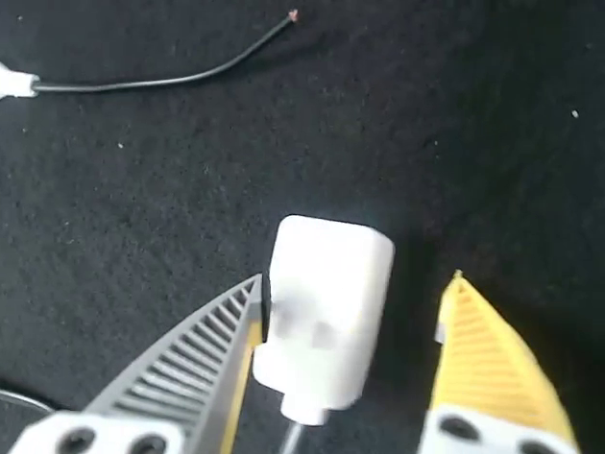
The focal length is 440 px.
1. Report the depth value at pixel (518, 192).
12.7cm
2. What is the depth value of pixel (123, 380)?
8.5cm
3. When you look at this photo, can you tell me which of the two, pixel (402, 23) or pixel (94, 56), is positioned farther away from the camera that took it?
pixel (94, 56)
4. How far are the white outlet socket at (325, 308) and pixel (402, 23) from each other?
9.6cm
